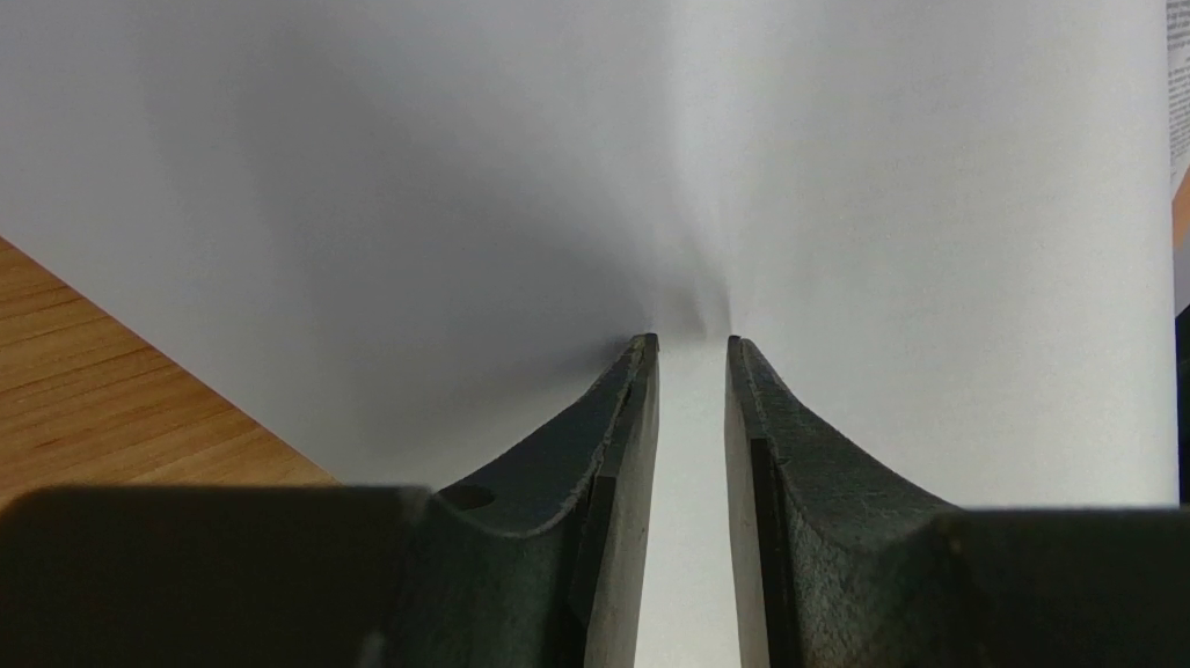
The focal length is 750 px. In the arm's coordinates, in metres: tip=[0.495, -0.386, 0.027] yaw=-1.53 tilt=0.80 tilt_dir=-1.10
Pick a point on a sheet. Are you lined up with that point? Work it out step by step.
Sheet: at (428, 108)
Where the gripper would land, going straight down: (673, 343)
Error right in the image ≈ -0.041 m
Error up in the image ≈ 0.061 m
Image right, in the arm's axes = (cos(yaw), sin(yaw)) = (cos(-1.53), sin(-1.53)) = (0.041, -0.999)
Image up, in the arm's axes = (-sin(yaw), cos(yaw)) = (0.999, 0.041)
Move = error right × image right + error up × image up = -0.041 × (0.041, -0.999) + 0.061 × (0.999, 0.041) = (0.059, 0.043) m
Target = tip + move = (0.495, -0.386) + (0.059, 0.043) = (0.554, -0.343) m
Distance to move = √(0.059² + 0.043²) = 0.073 m
Lined up (within 0.02 m)? 0.073 ≥ 0.02, so no
